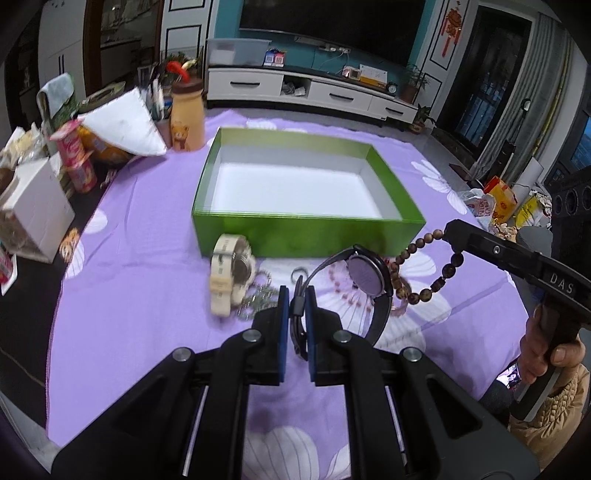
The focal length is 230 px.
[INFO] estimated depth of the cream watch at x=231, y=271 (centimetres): 19.0
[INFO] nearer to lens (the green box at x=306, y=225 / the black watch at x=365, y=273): black watch
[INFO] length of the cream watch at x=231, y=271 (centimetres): 7.5
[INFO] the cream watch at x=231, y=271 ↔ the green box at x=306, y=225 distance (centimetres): 8.9
